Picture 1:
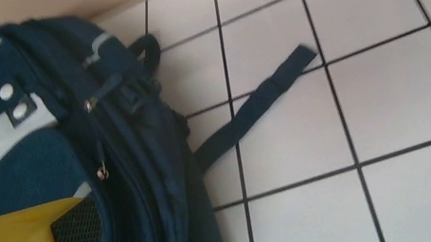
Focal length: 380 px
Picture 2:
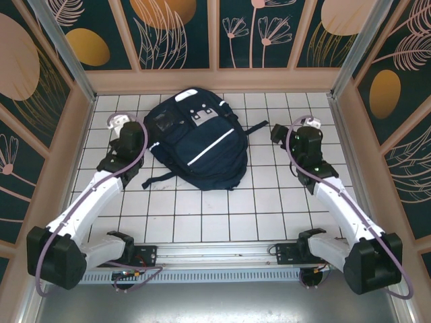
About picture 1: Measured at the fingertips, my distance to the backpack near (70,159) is 240 mm.
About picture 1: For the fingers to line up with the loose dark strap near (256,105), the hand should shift 16 mm left.
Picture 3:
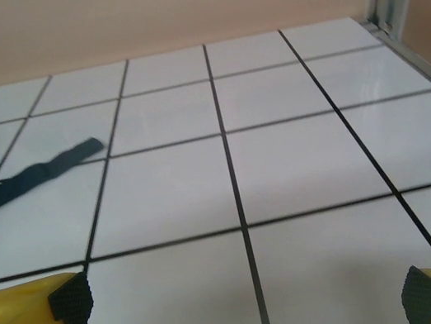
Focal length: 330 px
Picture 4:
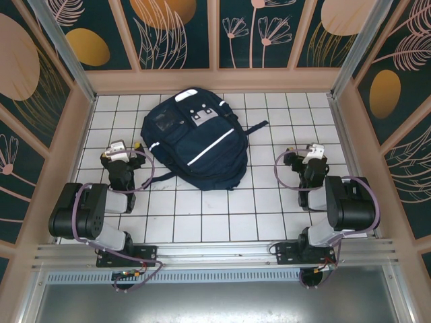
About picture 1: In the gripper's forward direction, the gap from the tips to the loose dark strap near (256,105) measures 239 mm.
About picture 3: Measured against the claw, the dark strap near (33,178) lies left.
